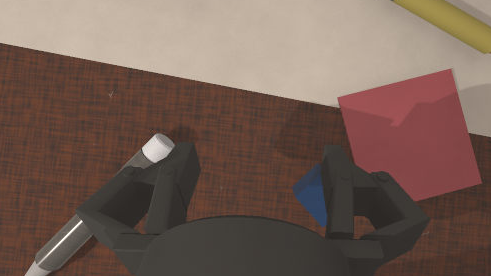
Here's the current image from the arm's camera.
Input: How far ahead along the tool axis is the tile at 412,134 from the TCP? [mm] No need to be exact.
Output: around 48 mm
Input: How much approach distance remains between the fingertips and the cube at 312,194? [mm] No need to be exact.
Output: around 6 mm
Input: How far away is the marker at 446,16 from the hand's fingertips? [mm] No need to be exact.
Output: around 152 mm
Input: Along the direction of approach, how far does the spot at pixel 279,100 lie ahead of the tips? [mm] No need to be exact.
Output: around 60 mm
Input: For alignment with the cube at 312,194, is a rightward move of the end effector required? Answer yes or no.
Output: yes
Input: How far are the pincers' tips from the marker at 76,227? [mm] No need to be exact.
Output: around 124 mm
